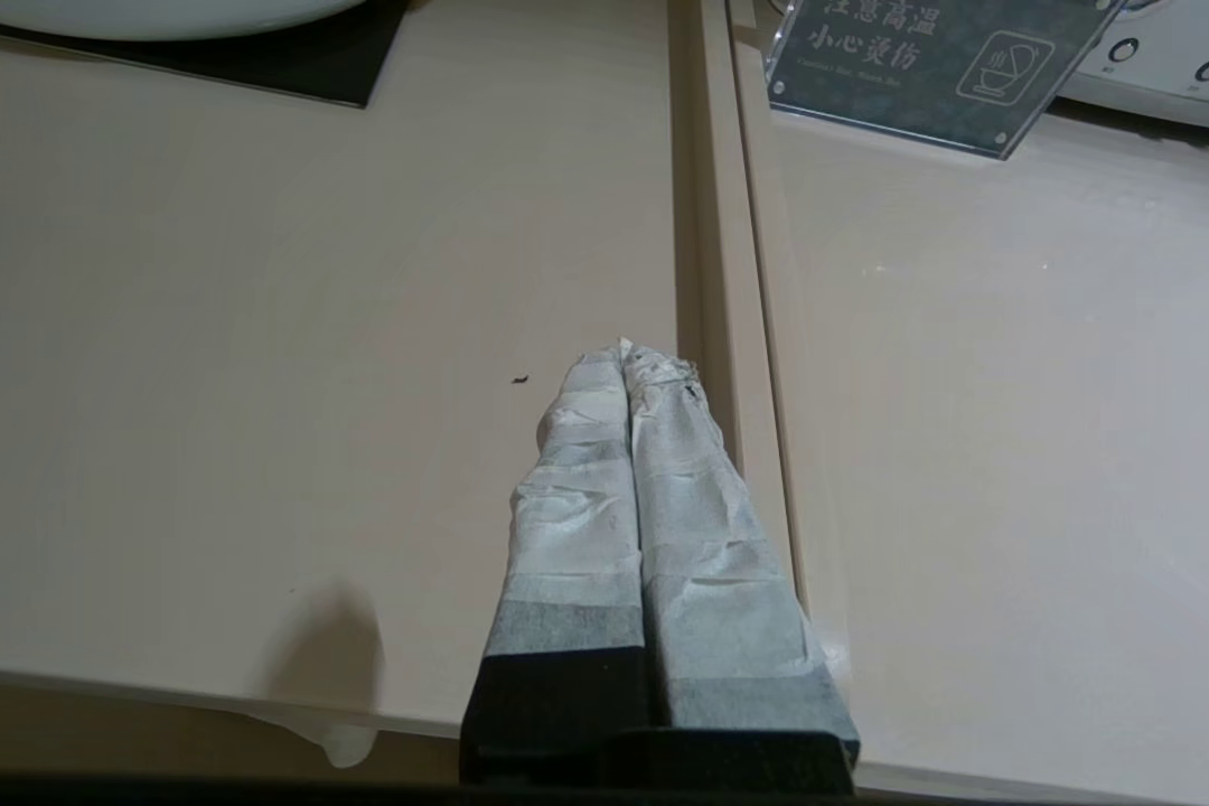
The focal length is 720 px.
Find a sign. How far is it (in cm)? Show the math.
Pixel: (944, 71)
Edges: (768, 79), (1066, 79)
Apparent size = 1066 − 768 = 298 px
True size ≈ 15.1 cm
Distance from the camera = focal length × true size ÷ apparent size = 720 × 15.1 ÷ 298 = 36.5 cm
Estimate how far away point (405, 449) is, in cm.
25.4
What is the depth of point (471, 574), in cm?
23.2
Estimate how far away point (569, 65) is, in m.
0.40
